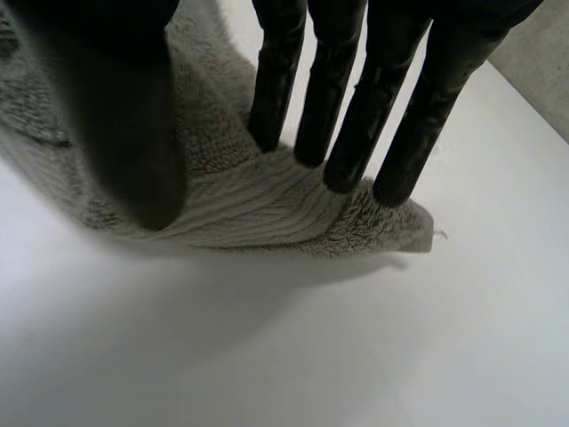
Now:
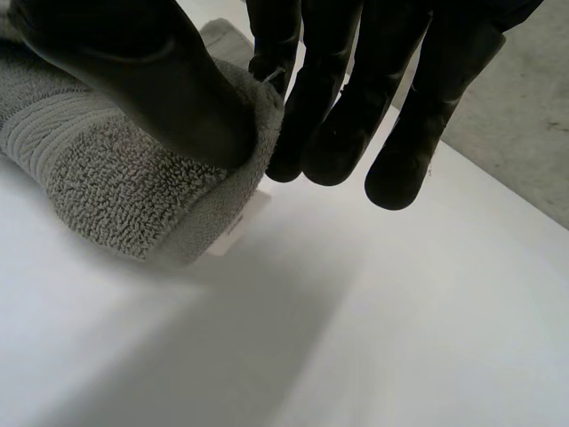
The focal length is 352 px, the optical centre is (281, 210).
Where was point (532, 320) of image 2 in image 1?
out of view
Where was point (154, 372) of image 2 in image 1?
[337, 414]
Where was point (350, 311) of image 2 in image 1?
[523, 397]
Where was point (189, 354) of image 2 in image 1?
[369, 403]
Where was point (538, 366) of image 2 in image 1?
out of view
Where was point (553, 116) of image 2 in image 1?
out of view
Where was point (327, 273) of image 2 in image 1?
[499, 341]
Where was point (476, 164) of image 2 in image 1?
out of view
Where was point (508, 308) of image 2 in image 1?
out of view
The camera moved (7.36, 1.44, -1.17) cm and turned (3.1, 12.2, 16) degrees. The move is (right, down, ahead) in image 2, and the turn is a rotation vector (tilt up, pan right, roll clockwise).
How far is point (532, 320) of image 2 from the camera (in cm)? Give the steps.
In image 1: out of view, so can't triangulate
Depth by eye ≈ 31.7 cm
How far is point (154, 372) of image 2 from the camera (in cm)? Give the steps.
In image 1: (337, 414)
Lens distortion: small
With the camera's turn undone = (337, 414) rotated by (-3.1, -12.2, -16) degrees = (320, 421)
Parallax in x = 320 - 154 = 166 px
Pixels from centre = 320 - 281 = 39 px
Depth = (focal length × move right - pixels from centre × move ahead) / parallax = (352 × 7.36 - 39 × (-1.17)) / 166 = (2590.72 - (-45.63)) / 166 = 2636.35 / 166 = 15.9 cm
